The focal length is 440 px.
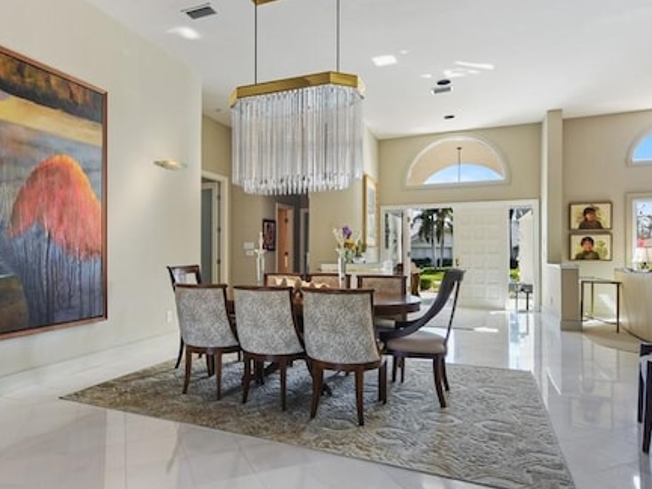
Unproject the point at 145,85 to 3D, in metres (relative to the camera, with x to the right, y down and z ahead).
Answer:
(-2.01, -1.77, 4.68)

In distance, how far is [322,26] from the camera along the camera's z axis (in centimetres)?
446

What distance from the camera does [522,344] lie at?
18.6 ft

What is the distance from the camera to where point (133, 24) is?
4332mm

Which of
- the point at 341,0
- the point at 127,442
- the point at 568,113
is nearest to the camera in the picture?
the point at 127,442

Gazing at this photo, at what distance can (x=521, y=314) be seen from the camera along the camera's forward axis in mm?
8178

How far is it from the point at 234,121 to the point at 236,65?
1419mm

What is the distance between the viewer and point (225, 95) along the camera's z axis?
6355 mm

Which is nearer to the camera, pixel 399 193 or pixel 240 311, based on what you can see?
pixel 240 311

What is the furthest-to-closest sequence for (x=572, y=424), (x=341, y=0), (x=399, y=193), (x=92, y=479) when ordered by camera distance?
(x=399, y=193) → (x=341, y=0) → (x=572, y=424) → (x=92, y=479)

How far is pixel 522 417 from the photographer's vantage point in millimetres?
3168

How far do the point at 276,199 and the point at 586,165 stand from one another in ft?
18.2

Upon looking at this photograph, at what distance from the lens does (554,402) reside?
11.6 ft

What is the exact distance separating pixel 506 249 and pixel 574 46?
4334 millimetres

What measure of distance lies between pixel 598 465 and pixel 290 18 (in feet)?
13.8

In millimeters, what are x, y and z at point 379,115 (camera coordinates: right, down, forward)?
(876, -2210, 7600)

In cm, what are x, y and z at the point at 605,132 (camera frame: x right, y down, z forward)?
(468, -192, 793)

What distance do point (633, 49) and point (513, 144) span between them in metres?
3.31

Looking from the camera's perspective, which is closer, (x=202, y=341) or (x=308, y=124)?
(x=202, y=341)

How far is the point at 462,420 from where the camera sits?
121 inches

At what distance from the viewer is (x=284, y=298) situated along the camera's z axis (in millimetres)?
3054

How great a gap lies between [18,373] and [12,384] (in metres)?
0.09

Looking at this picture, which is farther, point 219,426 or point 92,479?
point 219,426
